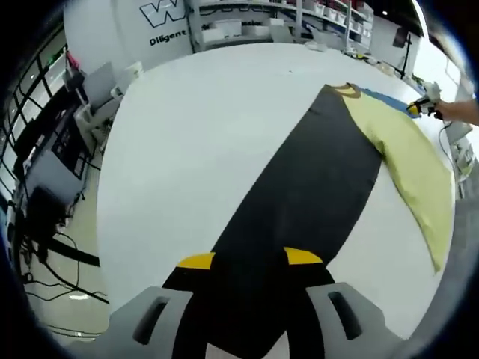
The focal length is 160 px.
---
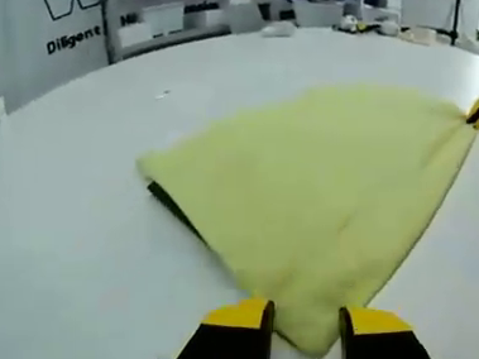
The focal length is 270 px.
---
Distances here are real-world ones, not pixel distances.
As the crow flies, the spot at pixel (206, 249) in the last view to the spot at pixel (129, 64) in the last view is 0.804 meters.
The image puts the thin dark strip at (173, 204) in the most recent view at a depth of 0.189 meters.
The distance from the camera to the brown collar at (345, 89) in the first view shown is 0.303 meters.
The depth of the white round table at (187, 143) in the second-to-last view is 0.209 meters.
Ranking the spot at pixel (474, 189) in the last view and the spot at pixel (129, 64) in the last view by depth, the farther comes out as the spot at pixel (129, 64) in the last view.
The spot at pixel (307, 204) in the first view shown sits 0.148 meters from the camera.
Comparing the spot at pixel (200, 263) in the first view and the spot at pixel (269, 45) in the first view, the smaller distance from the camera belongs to the spot at pixel (200, 263) in the first view.
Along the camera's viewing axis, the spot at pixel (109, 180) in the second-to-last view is 0.183 meters out.
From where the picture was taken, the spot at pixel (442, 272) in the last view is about 0.117 meters away.
